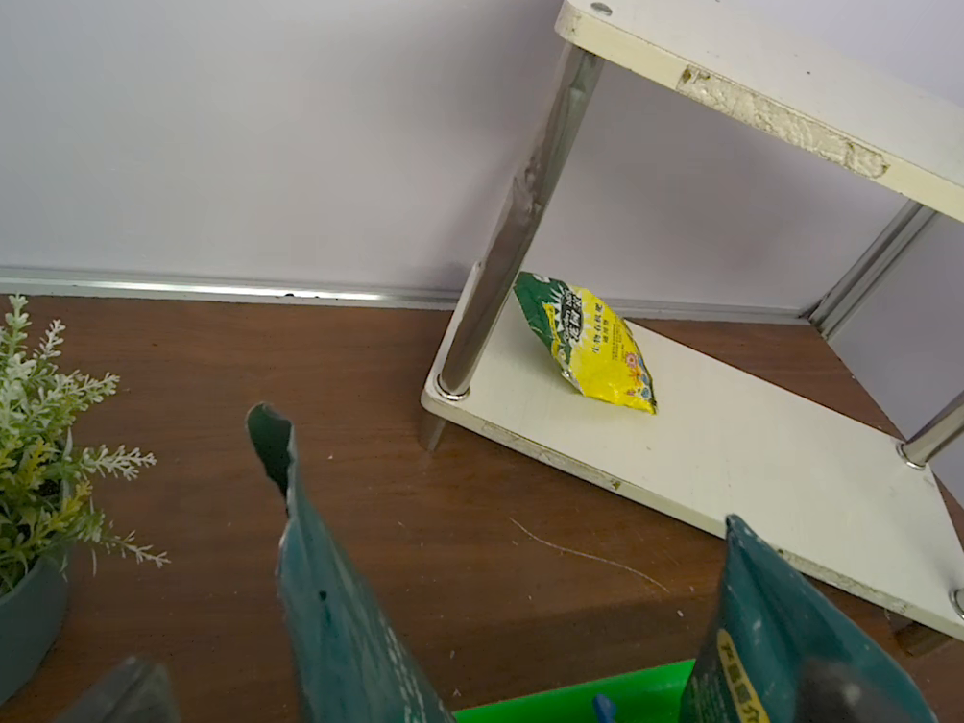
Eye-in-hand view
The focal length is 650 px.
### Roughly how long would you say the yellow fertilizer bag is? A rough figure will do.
13 cm

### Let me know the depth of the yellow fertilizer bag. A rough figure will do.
55 cm

